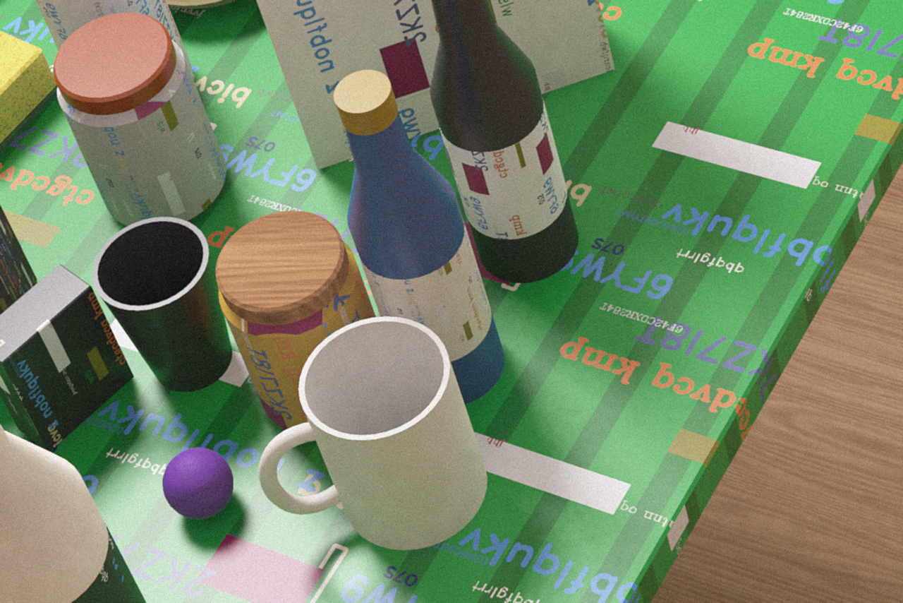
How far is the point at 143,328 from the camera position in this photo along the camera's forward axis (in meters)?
1.616

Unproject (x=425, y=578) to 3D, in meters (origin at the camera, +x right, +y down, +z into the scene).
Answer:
(-0.014, 0.150, 1.554)

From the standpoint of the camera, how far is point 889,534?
263.7 centimetres

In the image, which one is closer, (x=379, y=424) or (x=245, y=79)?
(x=379, y=424)

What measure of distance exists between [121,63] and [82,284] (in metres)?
0.144

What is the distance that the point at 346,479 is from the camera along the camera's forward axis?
5.025 ft

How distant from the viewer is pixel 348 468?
1.519m

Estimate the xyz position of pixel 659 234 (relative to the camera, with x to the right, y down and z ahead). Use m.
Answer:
(0.122, -0.039, 1.674)

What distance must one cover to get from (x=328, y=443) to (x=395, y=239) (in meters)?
0.113

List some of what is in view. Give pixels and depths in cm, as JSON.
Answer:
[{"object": "ball", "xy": [197, 483], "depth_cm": 158.2}, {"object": "mug", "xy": [396, 467], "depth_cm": 151.1}]

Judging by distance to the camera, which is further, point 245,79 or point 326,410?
point 245,79

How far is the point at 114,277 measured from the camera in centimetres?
164.3

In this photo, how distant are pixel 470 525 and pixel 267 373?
0.462 ft

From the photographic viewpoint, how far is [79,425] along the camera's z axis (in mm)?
1672

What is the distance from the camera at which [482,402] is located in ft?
5.322

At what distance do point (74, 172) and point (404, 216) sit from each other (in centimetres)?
36.6

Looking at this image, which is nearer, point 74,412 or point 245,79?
point 74,412

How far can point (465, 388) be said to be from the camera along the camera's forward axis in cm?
161.4
